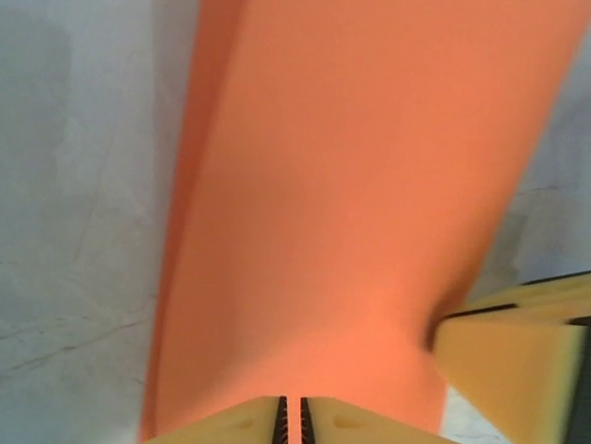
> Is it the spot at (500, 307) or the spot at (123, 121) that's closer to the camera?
The spot at (123, 121) is nearer.
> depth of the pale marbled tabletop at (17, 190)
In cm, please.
That's 7.3 centimeters.
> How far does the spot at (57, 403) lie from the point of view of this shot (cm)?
That's 8.4 centimeters.
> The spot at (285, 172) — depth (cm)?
Maybe 9.9 centimeters.
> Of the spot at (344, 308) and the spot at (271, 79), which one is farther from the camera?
My answer is the spot at (344, 308).
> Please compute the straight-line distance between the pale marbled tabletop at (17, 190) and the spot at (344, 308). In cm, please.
About 7.5 centimeters apart.
